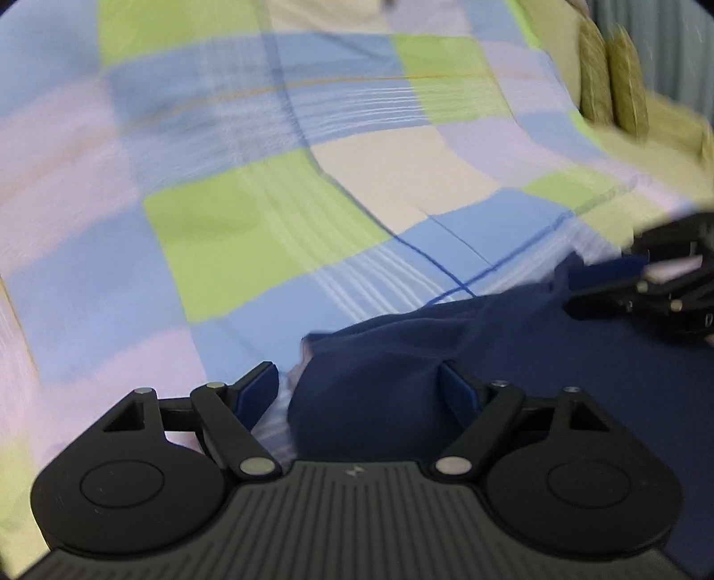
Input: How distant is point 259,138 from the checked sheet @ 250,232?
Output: Best guess: 9.9 cm.
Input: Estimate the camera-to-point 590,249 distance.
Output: It's roughly 24.9 cm from the lens.
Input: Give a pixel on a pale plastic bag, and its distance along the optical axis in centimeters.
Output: I can't see the pale plastic bag here.
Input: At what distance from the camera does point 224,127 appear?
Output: Roughly 27.3 cm from the viewpoint.
